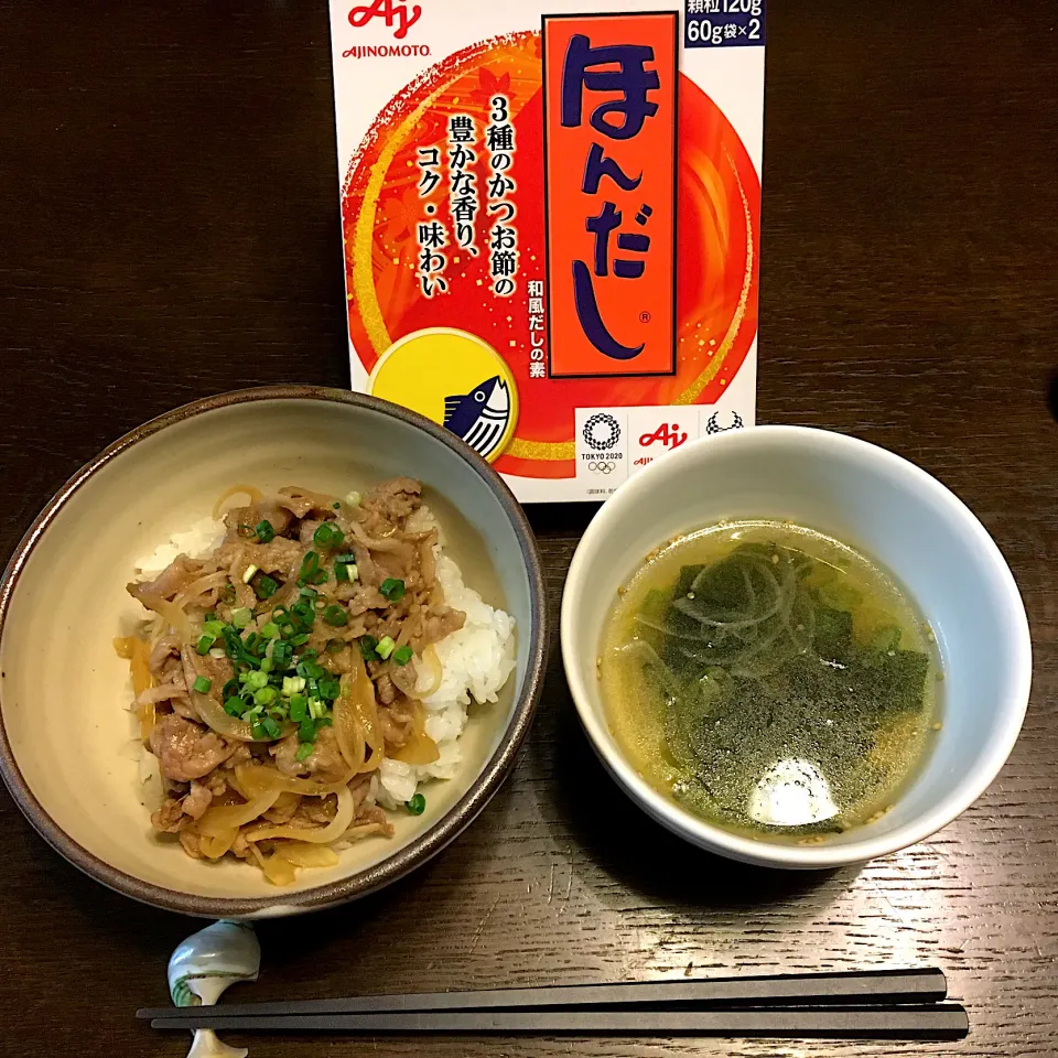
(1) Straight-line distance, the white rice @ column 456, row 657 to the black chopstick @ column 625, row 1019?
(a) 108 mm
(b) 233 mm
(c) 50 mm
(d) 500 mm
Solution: (a)
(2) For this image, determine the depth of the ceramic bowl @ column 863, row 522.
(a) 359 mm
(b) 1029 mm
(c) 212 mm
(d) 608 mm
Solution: (a)
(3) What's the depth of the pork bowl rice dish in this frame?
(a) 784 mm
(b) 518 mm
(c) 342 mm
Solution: (c)
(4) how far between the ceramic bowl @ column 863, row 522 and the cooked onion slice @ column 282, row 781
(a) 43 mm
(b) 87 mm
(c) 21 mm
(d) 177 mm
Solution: (d)
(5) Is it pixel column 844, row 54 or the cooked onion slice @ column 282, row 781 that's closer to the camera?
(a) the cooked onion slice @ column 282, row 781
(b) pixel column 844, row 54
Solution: (a)
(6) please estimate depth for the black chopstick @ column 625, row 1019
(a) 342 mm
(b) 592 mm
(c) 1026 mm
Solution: (a)
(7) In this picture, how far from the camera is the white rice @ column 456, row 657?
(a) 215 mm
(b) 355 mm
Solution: (b)
